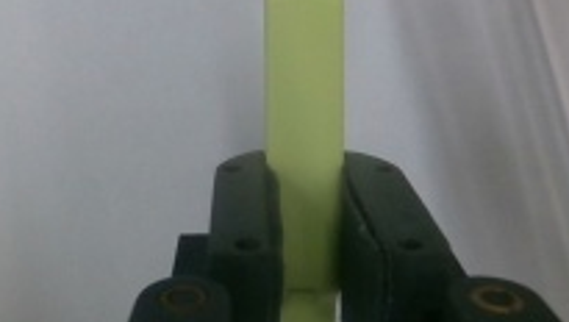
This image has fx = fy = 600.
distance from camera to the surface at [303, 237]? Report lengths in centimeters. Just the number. 9.2
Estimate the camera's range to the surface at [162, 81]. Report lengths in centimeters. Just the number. 16.6
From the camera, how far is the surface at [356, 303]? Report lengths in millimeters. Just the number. 86
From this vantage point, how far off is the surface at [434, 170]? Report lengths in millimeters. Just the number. 159
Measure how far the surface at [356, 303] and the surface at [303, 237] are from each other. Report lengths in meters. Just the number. 0.013
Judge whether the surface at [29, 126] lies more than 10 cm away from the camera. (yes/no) Yes.
